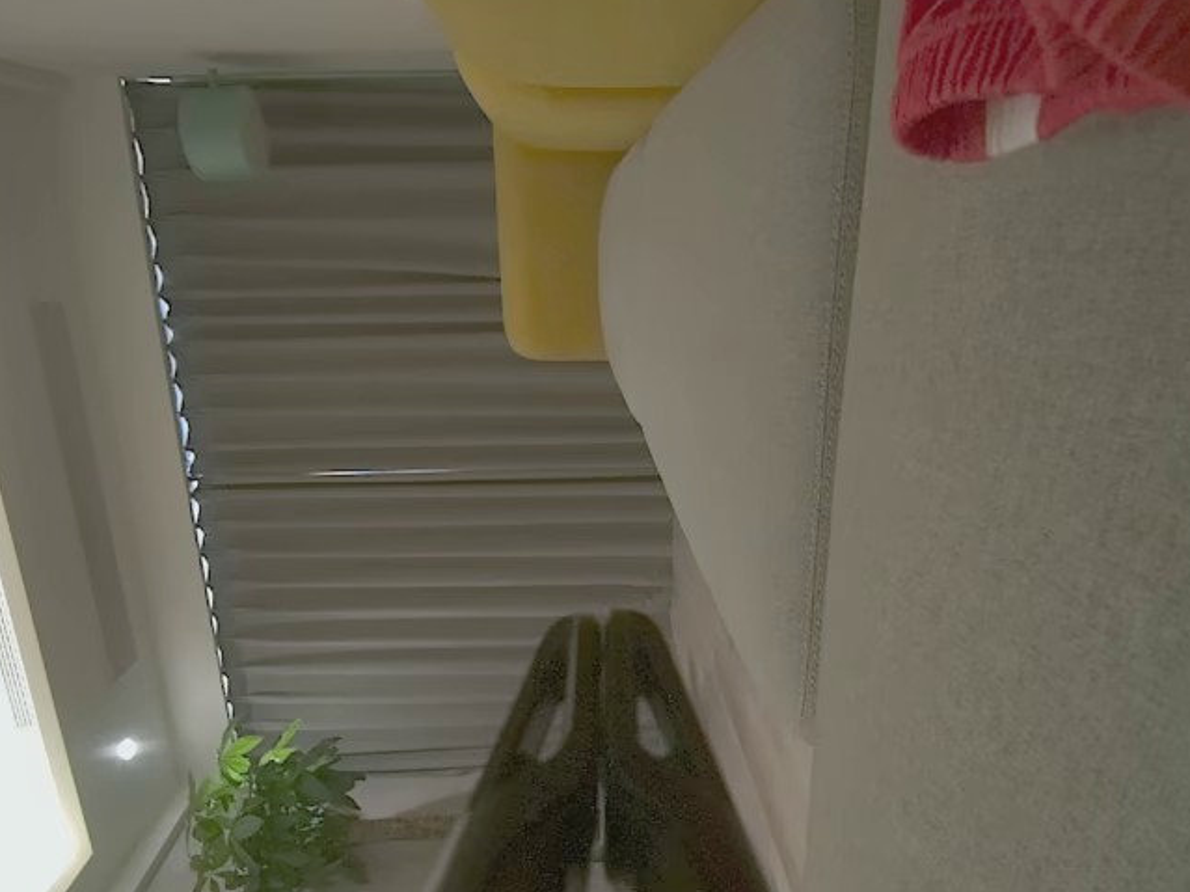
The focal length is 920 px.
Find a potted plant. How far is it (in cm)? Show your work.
Location: (272, 809)
Edge pixels: (188, 846), (351, 830)
Size in pixels = √((351 - 188)² + (846 - 830)²) = 164 px
Actual size ≈ 58.9 cm
Depth = focal length × actual size / size in pixels = 920 × 58.9 / 164 = 330.4 cm
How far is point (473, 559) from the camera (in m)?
3.97
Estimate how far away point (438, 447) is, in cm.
378.9
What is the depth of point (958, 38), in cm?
17.3
